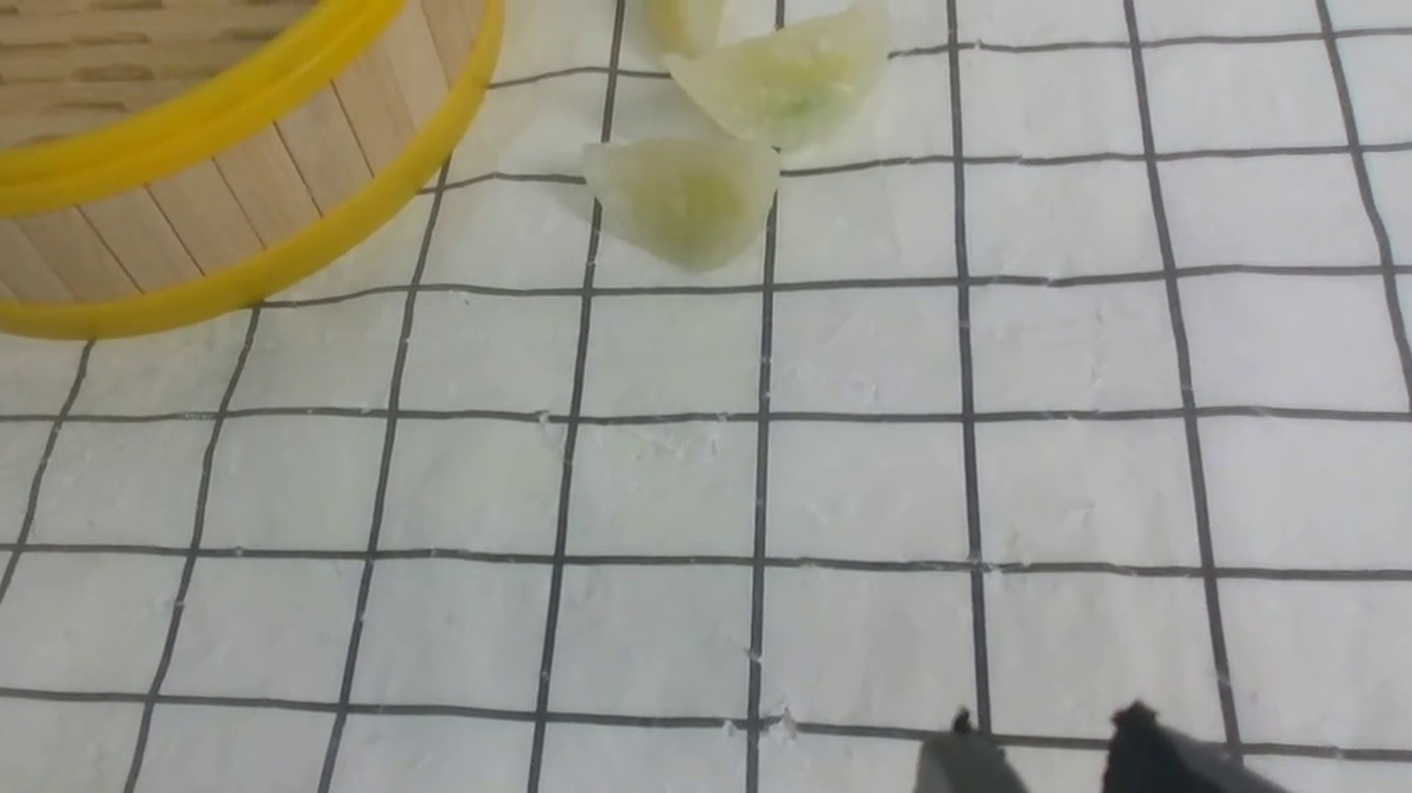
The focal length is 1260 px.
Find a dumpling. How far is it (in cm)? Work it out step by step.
Position in the image: (685, 189)
Opposite edges: (600, 204), (772, 204)
Size in pixels = 772 - 600 = 172 px
Real size ≈ 4.8 cm
Distance from the camera = focal length × real size / size in pixels = 1260 × 4.8 / 172 = 35.2 cm
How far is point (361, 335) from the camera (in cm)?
34.5
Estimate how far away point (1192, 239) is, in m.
0.312
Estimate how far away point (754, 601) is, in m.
0.289
